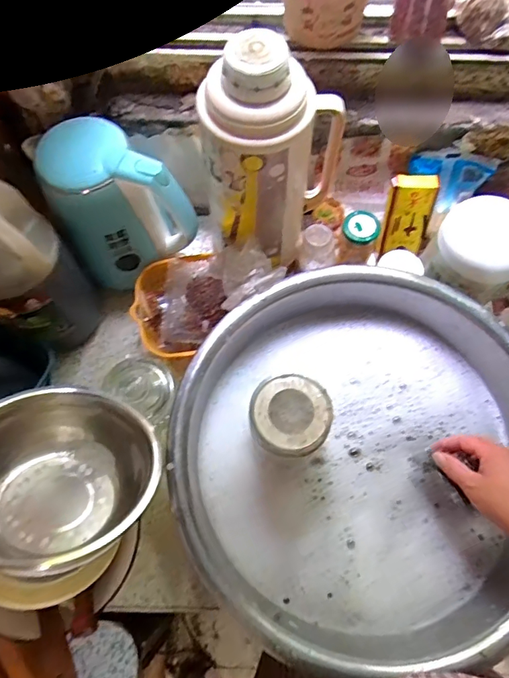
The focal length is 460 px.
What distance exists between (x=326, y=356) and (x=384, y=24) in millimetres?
417

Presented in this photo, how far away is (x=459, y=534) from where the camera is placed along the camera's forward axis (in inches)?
20.31

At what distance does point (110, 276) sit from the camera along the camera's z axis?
64.8 cm

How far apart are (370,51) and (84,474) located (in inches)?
22.96

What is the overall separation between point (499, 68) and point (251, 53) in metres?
0.339

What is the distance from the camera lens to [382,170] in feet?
2.099

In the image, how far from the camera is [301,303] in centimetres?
57.2

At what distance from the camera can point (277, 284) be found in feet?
1.754

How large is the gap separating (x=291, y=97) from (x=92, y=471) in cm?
43.5

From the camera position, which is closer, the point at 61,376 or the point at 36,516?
the point at 36,516

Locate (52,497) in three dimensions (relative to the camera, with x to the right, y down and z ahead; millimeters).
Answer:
(-212, 166, 481)

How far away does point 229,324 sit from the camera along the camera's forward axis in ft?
1.715

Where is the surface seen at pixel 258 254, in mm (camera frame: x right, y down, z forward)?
(4, -98, 529)

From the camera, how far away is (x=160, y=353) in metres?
0.588

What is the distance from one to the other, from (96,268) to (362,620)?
0.535 metres

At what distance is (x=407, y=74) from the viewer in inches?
21.87

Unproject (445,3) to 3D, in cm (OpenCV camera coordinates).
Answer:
(21.6, -38.0, 51.9)

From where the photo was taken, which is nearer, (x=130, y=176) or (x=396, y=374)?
(x=130, y=176)

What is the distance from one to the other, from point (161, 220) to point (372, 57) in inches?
12.83

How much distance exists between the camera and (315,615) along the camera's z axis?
477 millimetres

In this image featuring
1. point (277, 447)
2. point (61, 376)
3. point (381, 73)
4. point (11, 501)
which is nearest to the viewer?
point (277, 447)

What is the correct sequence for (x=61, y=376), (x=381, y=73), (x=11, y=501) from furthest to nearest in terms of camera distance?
(x=61, y=376)
(x=381, y=73)
(x=11, y=501)

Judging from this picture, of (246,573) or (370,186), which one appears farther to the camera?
(370,186)
